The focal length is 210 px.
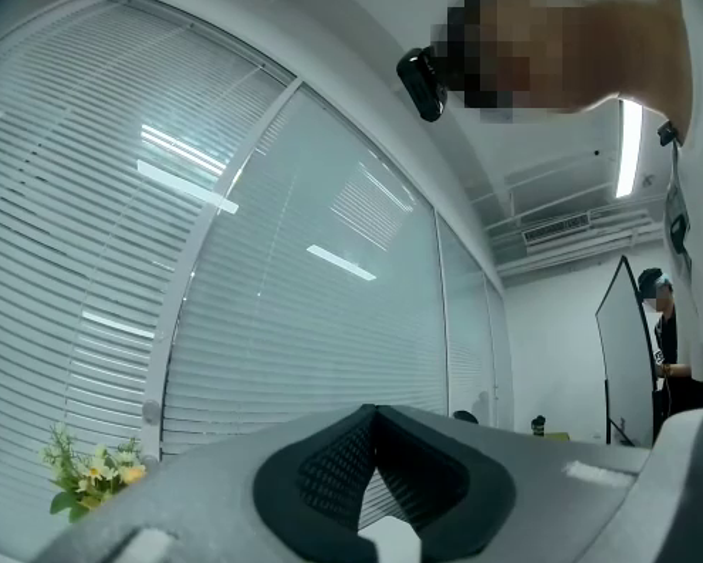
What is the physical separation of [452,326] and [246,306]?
3.436ft

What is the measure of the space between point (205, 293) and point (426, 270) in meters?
0.96

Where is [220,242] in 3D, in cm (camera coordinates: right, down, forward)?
(-29.1, -9.1, 44.6)

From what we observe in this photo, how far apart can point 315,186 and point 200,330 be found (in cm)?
55.2

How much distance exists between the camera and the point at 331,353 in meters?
0.56

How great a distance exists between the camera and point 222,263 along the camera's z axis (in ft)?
1.44

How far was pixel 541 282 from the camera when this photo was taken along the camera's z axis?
2382 millimetres

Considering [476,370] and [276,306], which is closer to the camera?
[276,306]

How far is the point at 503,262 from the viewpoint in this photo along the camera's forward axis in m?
2.73

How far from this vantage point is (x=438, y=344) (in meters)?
0.95

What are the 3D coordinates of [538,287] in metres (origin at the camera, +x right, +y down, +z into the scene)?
(2.609, 0.027, 2.377)

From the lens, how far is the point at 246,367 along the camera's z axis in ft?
1.34

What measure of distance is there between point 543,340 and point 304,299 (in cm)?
303.7

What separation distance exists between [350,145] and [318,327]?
2.747ft

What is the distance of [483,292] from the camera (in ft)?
5.98

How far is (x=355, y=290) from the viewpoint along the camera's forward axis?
27.03 inches

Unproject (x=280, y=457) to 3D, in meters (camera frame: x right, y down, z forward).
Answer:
(-0.024, 0.055, 0.054)

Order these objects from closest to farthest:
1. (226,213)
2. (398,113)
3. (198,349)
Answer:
(198,349)
(226,213)
(398,113)

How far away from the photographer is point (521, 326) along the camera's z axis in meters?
2.33

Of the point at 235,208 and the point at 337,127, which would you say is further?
the point at 337,127

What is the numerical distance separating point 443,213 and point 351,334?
130.0cm

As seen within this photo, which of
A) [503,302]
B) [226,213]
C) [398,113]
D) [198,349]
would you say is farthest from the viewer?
[503,302]

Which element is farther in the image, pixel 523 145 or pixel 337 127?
pixel 523 145
